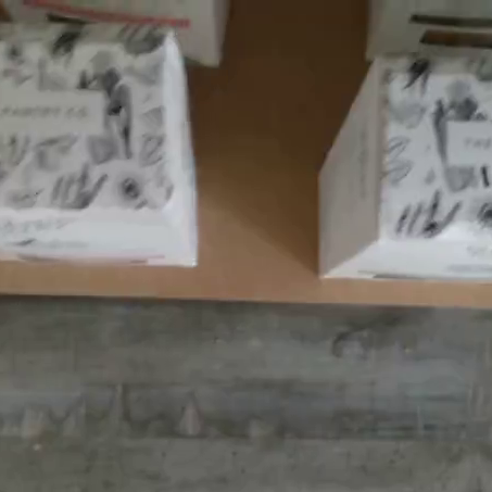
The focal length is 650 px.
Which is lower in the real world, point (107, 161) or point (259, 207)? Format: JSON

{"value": "point (259, 207)"}

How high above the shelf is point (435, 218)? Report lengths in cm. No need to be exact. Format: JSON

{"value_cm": 19}

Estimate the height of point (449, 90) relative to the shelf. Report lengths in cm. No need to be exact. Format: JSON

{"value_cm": 19}

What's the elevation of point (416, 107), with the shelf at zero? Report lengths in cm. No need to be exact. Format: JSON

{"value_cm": 19}

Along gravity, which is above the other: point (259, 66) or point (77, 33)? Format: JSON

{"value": "point (77, 33)"}

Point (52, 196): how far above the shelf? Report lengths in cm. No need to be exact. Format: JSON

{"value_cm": 18}

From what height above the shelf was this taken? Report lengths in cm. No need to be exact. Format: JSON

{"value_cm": 40}

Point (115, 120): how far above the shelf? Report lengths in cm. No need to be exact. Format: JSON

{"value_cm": 19}

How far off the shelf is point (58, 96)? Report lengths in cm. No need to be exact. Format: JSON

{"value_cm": 19}

